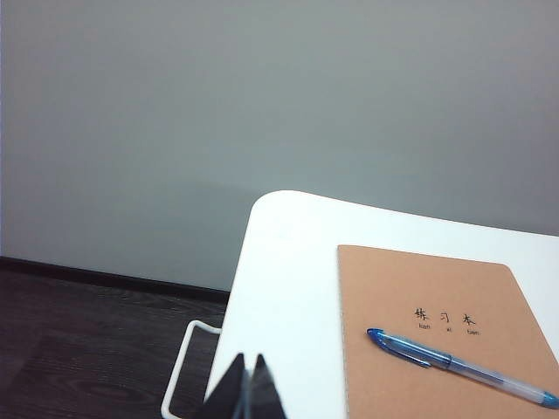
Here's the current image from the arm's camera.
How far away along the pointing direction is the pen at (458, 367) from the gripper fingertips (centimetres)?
14.9cm
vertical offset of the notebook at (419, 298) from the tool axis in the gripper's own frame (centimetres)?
Down 17.3cm
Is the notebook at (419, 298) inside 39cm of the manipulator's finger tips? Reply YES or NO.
YES
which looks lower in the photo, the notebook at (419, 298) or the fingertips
The fingertips
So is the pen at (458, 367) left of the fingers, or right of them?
Right
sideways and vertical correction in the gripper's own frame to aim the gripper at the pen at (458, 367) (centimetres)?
Right 14.2cm and down 17.9cm
